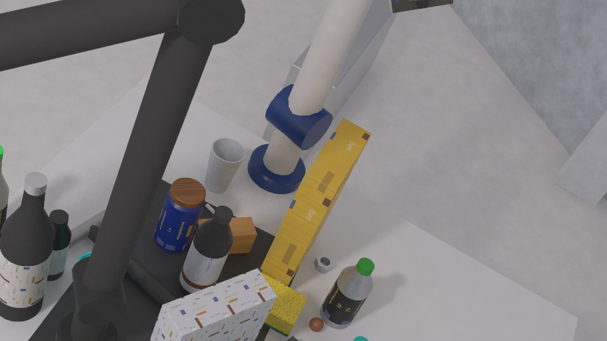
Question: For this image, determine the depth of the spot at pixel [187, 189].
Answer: 1.45 m or so.

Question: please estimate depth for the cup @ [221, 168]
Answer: It's about 1.60 m away.

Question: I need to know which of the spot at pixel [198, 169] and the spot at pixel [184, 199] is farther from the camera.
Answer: Probably the spot at pixel [198, 169].

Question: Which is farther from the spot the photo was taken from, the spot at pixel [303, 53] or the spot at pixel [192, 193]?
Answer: The spot at pixel [303, 53] is more distant.

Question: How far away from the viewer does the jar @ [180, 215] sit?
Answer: I'd estimate 1.44 m.

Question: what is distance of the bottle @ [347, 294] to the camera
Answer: Depth: 1.46 m.

